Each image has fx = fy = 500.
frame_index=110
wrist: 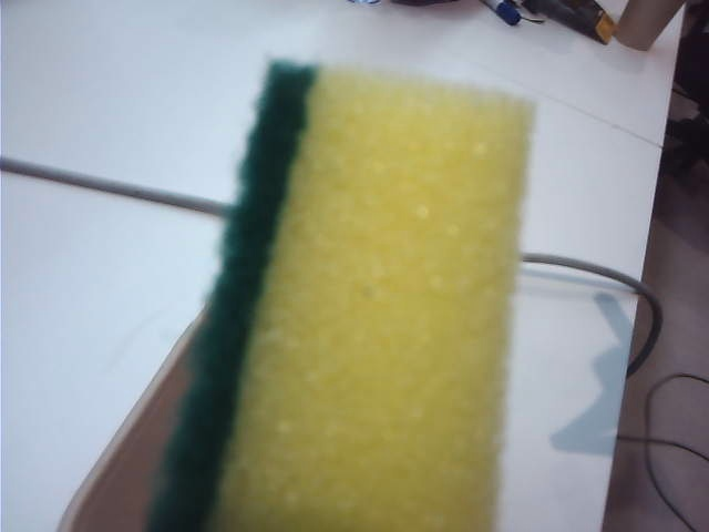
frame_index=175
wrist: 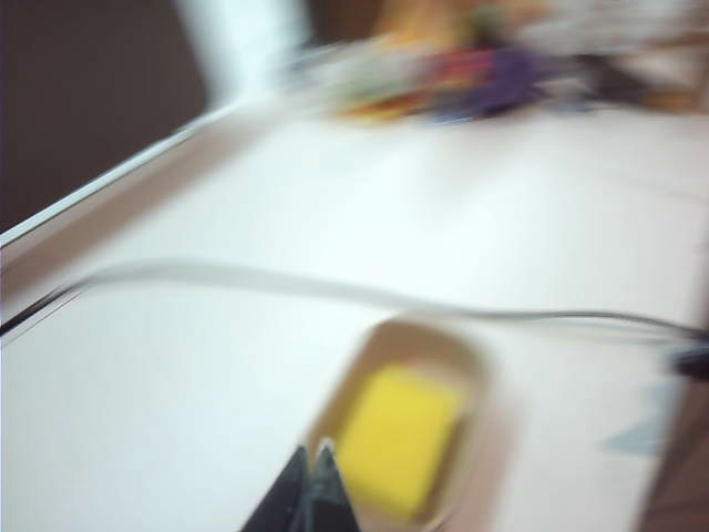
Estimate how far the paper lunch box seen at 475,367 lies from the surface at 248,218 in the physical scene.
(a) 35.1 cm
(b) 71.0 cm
a
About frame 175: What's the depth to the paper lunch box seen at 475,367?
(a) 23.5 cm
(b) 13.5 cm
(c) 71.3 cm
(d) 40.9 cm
d
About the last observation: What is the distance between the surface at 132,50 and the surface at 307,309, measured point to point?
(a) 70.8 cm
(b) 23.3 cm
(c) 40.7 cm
c
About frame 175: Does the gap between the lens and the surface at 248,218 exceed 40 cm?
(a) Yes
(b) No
a
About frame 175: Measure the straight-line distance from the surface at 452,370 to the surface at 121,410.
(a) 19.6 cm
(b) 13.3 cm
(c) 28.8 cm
c
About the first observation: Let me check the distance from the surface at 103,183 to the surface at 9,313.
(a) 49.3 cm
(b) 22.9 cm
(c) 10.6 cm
c
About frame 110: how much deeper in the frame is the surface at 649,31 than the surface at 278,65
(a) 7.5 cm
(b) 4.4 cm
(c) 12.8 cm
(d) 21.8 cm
d
